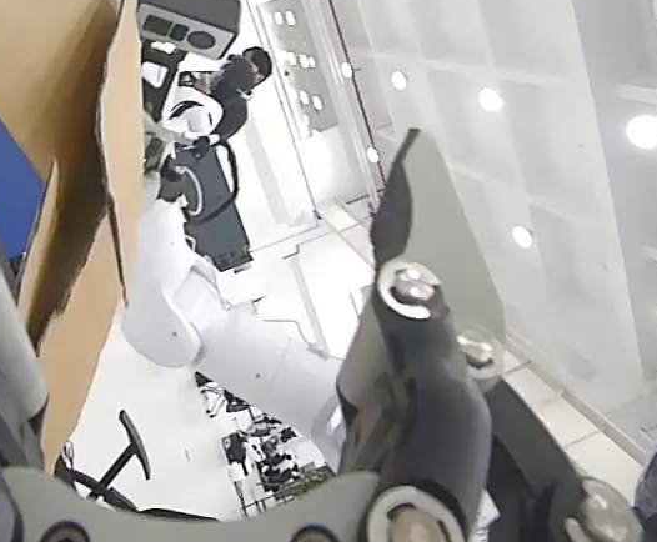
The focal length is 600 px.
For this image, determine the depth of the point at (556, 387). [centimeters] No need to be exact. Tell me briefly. The estimated depth of the point at (556, 387) from the camera is 662 centimeters.
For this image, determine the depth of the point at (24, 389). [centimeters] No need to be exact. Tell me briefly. The estimated depth of the point at (24, 389) from the camera is 9 centimeters.
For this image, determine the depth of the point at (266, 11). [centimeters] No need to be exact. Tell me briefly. The estimated depth of the point at (266, 11) from the camera is 712 centimeters.
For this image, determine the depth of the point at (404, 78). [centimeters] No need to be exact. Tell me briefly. The estimated depth of the point at (404, 78) from the camera is 685 centimeters.
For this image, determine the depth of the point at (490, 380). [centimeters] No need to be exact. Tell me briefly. The estimated depth of the point at (490, 380) from the camera is 9 centimeters.
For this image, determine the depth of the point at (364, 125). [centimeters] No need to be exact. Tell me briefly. The estimated depth of the point at (364, 125) from the camera is 777 centimeters.
